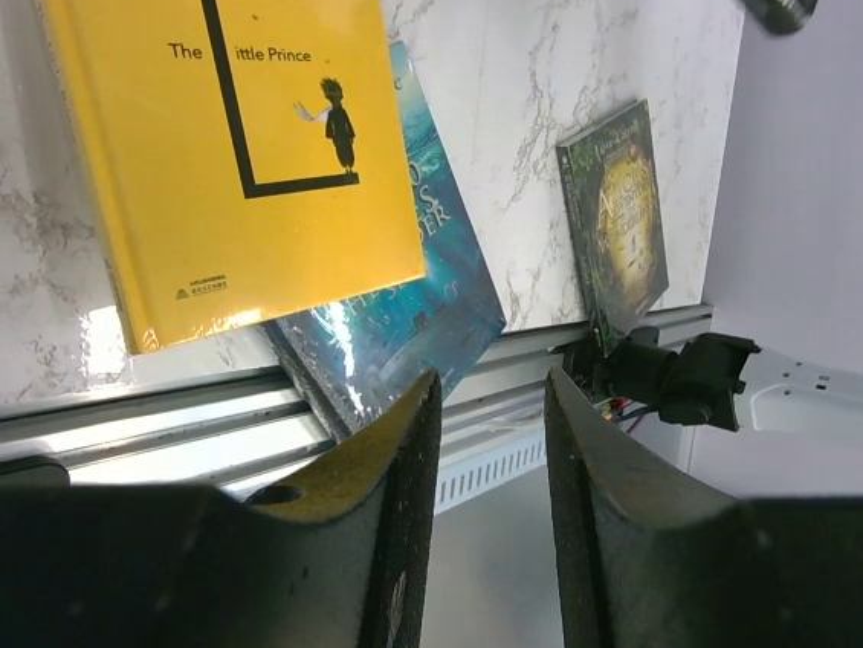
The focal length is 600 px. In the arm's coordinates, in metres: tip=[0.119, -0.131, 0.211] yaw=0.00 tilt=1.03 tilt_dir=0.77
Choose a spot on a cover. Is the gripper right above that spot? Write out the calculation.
Cover: pixel (608, 159)
Where the gripper would land: (199, 283)
Error right in the picture ≈ 0.393 m
Error up in the picture ≈ 0.044 m
Picture right, in the arm's axes = (cos(yaw), sin(yaw)) = (cos(0.00), sin(0.00)) = (1.000, 0.000)
Picture up, in the arm's axes = (-sin(yaw), cos(yaw)) = (0.000, 1.000)
Move = error right · picture right + error up · picture up = 0.393 · (1.000, 0.000) + 0.044 · (0.000, 1.000) = (0.393, 0.044) m
Target = tip + move = (0.119, -0.131) + (0.393, 0.044) = (0.512, -0.087) m
Length of the move = √(0.393² + 0.044²) = 0.395 m
Lined up (within 0.02 m)? 0.395 ≥ 0.02, so no
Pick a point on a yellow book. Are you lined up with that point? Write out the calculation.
Yellow book: pixel (222, 57)
Where the gripper would land: (199, 283)
Error right in the picture ≈ 0.025 m
Error up in the picture ≈ 0.093 m
Picture right, in the arm's axes = (cos(yaw), sin(yaw)) = (cos(0.00), sin(0.00)) = (1.000, 0.000)
Picture up, in the arm's axes = (-sin(yaw), cos(yaw)) = (0.000, 1.000)
Move = error right · picture right + error up · picture up = 0.025 · (1.000, 0.000) + 0.093 · (0.000, 1.000) = (0.025, 0.093) m
Target = tip + move = (0.119, -0.131) + (0.025, 0.093) = (0.144, -0.038) m
Length of the move = √(0.025² + 0.093²) = 0.096 m
Lined up (within 0.02 m)? 0.096 ≥ 0.02, so no
